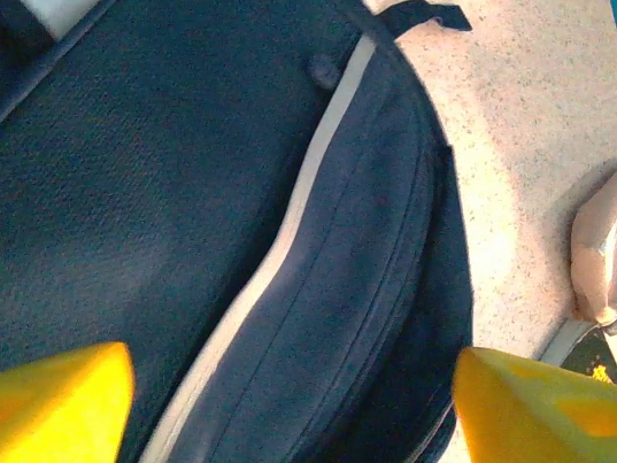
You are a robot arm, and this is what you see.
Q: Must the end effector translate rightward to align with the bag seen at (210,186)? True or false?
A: false
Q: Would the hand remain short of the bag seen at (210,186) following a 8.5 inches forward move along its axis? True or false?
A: false
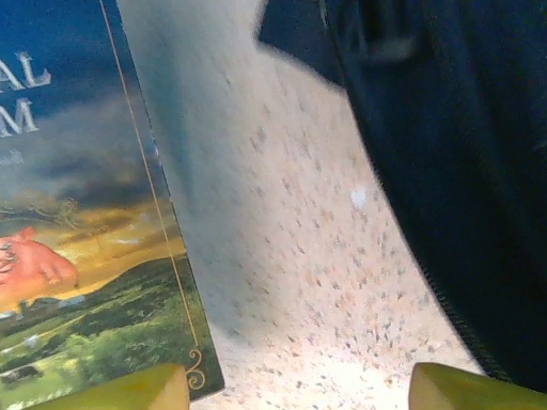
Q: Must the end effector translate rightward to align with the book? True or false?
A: false
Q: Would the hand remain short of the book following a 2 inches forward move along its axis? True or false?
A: true
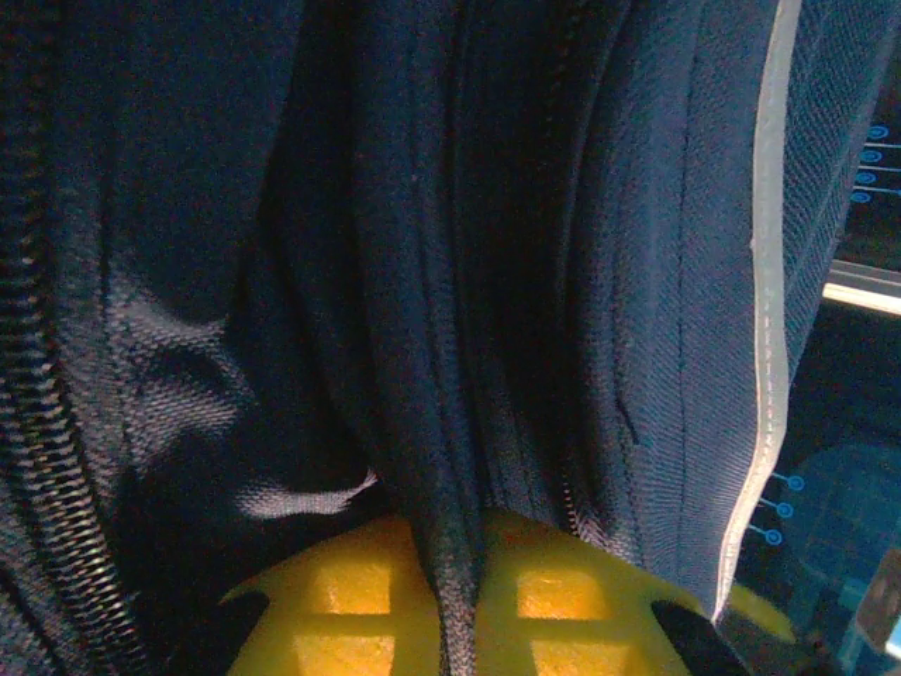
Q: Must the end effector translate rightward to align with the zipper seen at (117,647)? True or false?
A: false
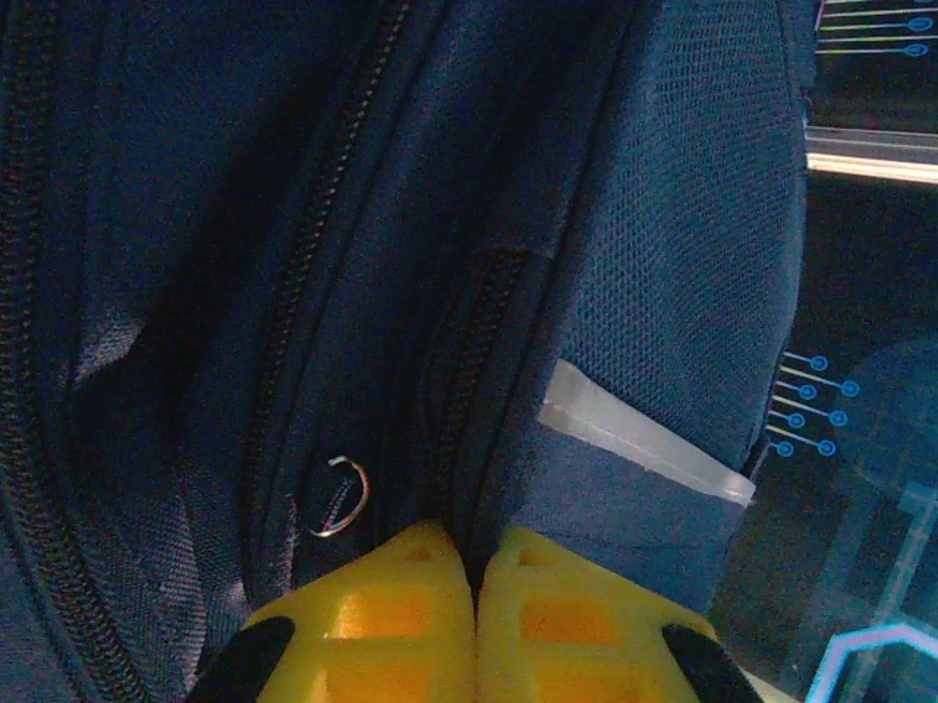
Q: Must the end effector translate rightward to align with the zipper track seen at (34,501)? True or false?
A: false
